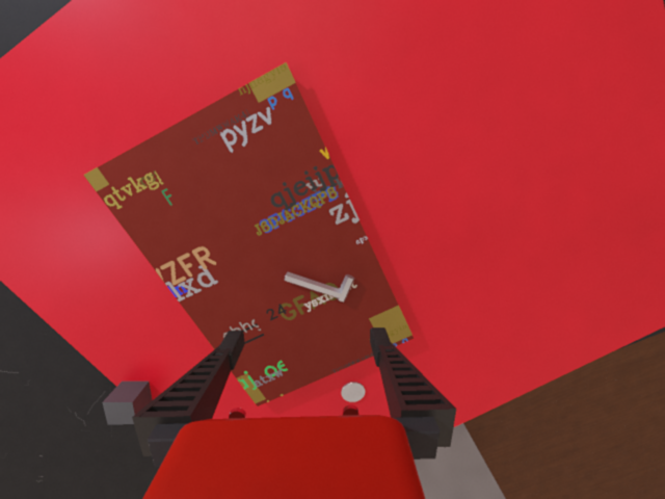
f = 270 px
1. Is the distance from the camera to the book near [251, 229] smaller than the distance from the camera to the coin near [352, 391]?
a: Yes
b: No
a
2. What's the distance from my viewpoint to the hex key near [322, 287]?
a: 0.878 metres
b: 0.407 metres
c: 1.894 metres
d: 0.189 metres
d
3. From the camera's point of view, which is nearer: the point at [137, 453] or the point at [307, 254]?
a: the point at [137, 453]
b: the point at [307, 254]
b
